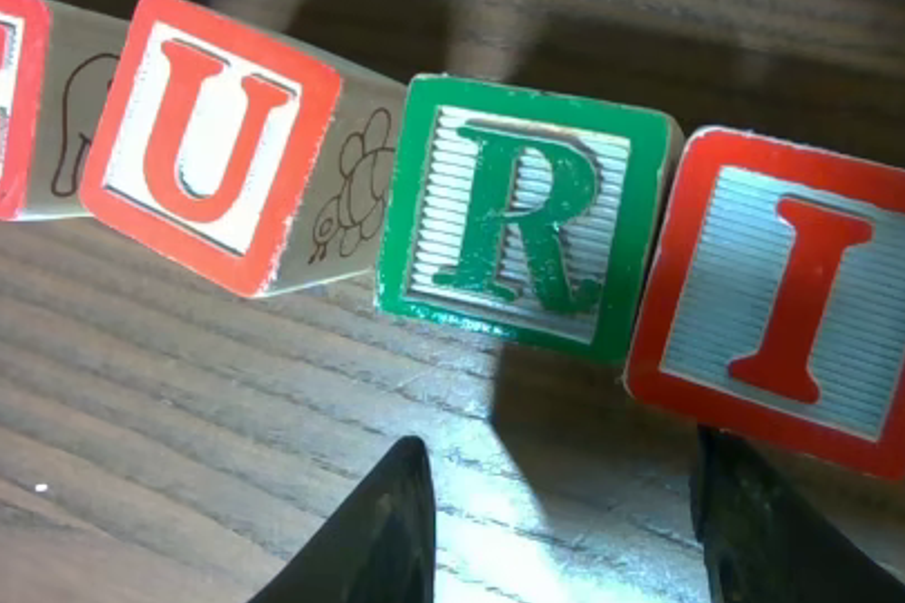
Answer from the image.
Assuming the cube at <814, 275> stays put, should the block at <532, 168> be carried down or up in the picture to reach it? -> Down.
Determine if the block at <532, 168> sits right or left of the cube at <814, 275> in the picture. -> Left.
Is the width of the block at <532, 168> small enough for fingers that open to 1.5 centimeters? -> No.
